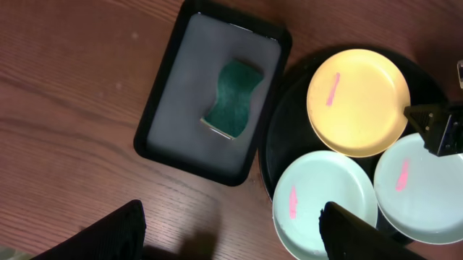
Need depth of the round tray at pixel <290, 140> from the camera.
41.3 cm or so.

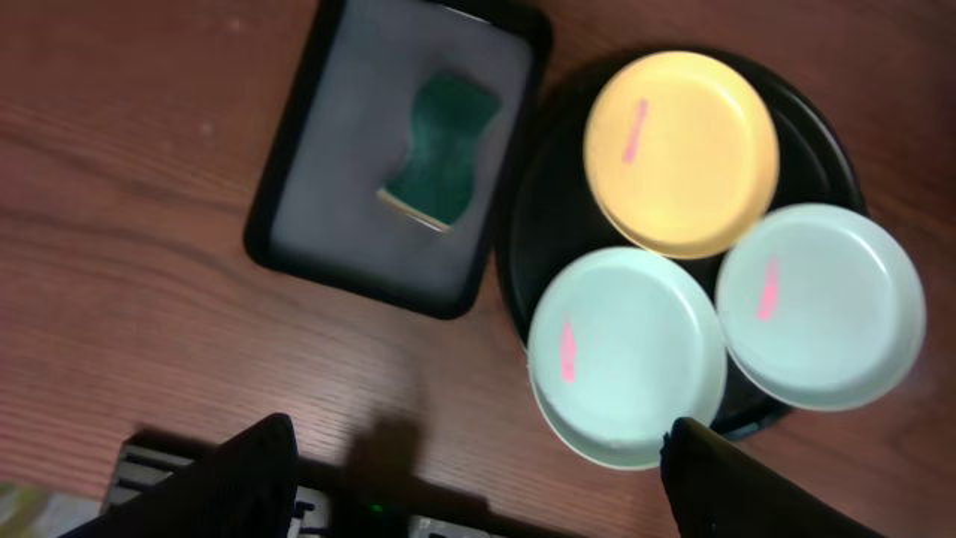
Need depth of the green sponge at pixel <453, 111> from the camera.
39.8 cm or so.

